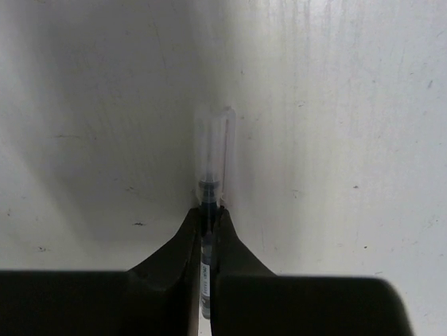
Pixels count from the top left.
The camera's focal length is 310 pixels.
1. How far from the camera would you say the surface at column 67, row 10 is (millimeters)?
Approximately 94 mm.
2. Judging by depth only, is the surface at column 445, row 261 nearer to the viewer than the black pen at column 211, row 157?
No.
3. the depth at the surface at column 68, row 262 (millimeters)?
166 mm or so.
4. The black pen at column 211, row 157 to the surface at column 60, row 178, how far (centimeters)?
About 7 cm apart.
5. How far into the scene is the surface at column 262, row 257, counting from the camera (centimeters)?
It's about 17 cm away.
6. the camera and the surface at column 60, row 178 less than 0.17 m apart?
Yes.
